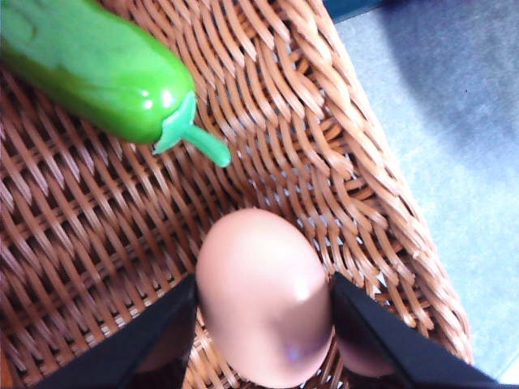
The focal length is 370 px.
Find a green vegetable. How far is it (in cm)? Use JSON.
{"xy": [93, 70], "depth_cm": 10.0}
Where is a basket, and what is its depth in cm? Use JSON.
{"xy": [357, 187], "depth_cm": 11.8}
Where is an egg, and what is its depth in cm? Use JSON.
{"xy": [263, 295], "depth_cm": 11.0}
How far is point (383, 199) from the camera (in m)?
0.113
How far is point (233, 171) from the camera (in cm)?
14.1
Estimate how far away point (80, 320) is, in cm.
12.7
